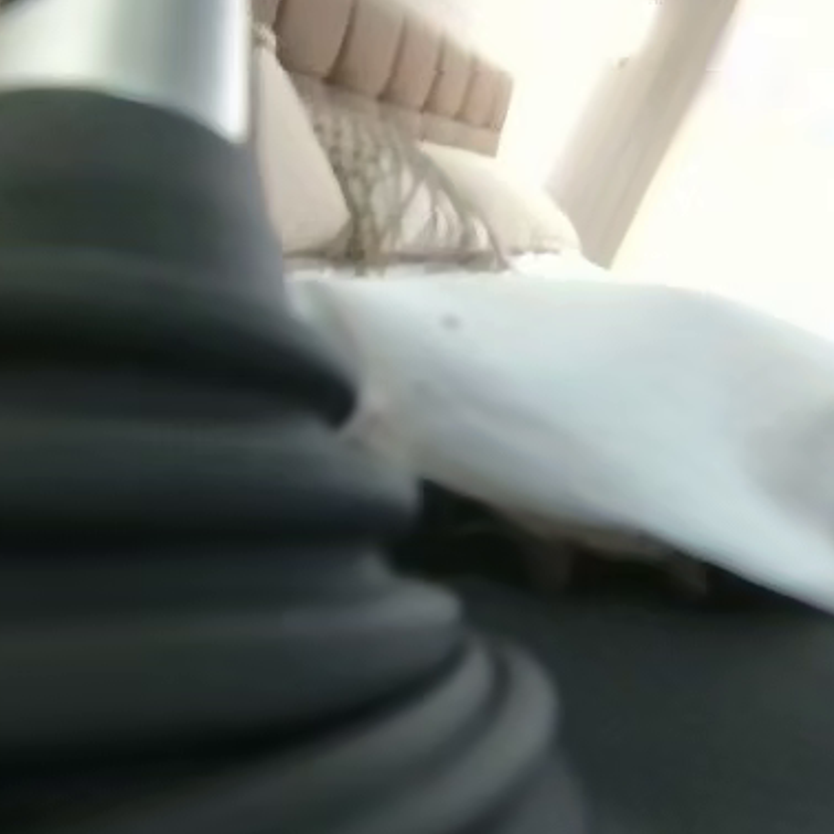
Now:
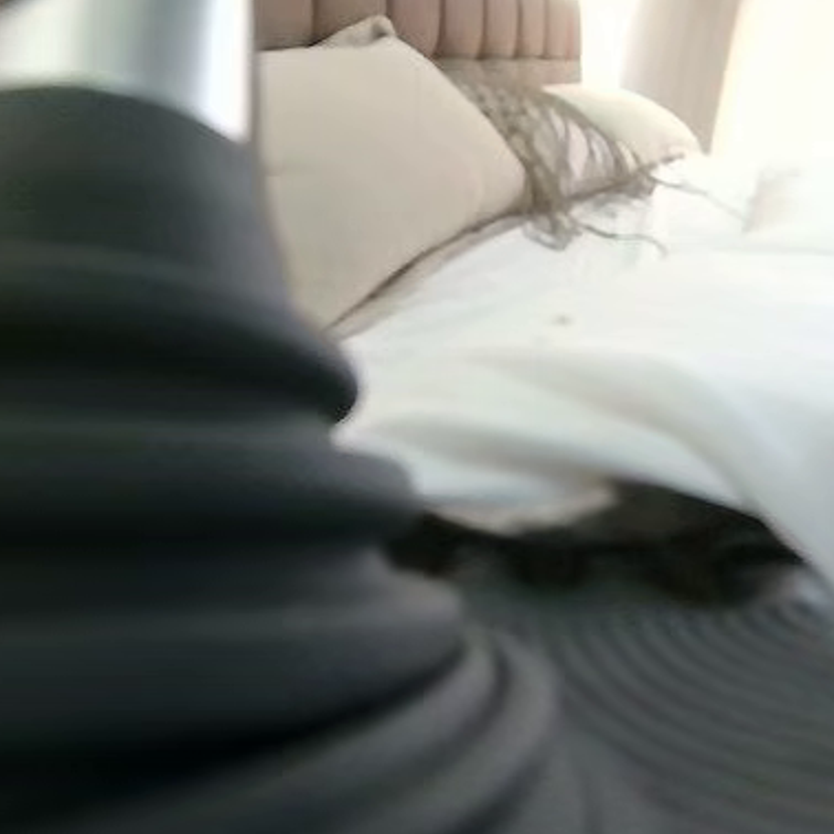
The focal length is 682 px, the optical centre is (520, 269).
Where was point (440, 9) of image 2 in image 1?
[343, 38]
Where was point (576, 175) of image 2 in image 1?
[407, 236]
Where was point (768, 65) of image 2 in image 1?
[686, 197]
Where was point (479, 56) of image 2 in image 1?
[380, 97]
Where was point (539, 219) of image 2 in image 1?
[344, 267]
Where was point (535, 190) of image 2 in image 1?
[353, 240]
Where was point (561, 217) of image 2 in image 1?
[371, 271]
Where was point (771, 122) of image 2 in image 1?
[675, 249]
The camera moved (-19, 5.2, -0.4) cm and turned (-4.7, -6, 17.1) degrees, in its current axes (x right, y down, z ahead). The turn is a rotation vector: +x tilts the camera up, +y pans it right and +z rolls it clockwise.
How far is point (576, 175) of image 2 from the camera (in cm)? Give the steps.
Same point in image 1: (407, 236)
Lens distortion: small
With the camera's turn undone = (407, 236) rotated by (4.7, 6, -17.1) degrees = (465, 205)
Shift in x = 465 - 576 = -111 px
Pixels from centre = 465 - 520 = -55 px
Depth = (focal length * move right - pixels from centre * move ahead) / shift = (682 * (-19) - (-55) * (-0.4)) / (-111) = (-12958 - 22) / (-111) = -12980 / (-111) = 116.9 cm
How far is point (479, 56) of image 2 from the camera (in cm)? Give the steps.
Same point in image 1: (380, 97)
Lens distortion: small
With the camera's turn undone = (380, 97) rotated by (4.7, 6, -17.1) degrees = (397, 80)
Shift in x = 397 - 479 = -82 px
Pixels from centre = 397 - 520 = -123 px
Depth = (focal length * move right - pixels from centre * move ahead) / shift = (682 * (-19) - (-123) * (-0.4)) / (-82) = (-12958 - 49.2) / (-82) = -13007.2 / (-82) = 158.6 cm
